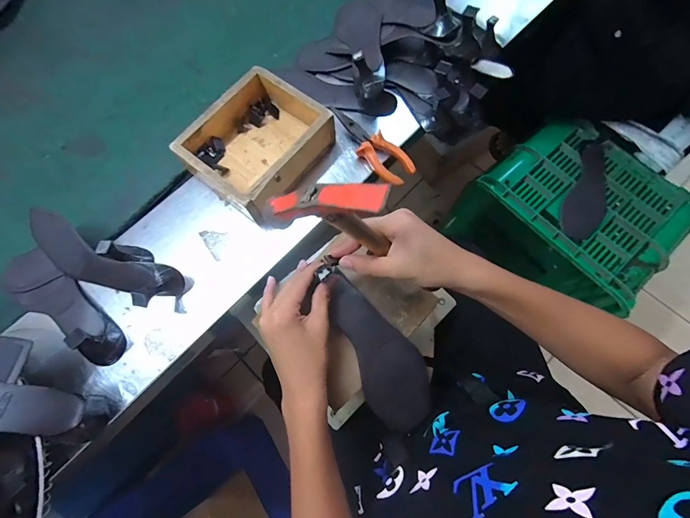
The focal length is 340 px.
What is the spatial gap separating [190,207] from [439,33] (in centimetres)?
44.6

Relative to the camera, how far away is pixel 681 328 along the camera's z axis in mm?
1198

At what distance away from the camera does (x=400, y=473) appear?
0.354 m

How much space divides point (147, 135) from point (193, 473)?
39.23 inches

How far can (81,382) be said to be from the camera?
430 millimetres

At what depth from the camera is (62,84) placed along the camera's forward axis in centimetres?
60.0

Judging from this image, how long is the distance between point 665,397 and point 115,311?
606 mm

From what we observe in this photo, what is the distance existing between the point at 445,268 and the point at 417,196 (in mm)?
1043

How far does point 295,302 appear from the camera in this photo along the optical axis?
352 millimetres

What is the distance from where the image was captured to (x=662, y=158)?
27.97 inches

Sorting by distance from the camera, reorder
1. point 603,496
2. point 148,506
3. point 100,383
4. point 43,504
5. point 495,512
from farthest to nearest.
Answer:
point 148,506 → point 100,383 → point 43,504 → point 495,512 → point 603,496

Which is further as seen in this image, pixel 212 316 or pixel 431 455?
pixel 212 316

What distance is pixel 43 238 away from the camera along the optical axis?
1.527ft

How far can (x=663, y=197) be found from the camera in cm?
71.7

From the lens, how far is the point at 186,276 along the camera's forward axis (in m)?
0.475

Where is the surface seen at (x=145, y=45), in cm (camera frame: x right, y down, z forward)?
(-36.6, -39.1, 62.1)

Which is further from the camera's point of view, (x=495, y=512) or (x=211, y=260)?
(x=211, y=260)

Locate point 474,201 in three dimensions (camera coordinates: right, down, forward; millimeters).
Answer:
(482, -213, 1260)

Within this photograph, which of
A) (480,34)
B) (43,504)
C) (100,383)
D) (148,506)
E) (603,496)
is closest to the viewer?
(603,496)

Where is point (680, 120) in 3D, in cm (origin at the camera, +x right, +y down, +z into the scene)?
(69.1, -28.4, 69.6)

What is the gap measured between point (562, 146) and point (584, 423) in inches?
26.20

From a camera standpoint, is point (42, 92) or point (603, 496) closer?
point (603, 496)

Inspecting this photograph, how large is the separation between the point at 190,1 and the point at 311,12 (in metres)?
0.238
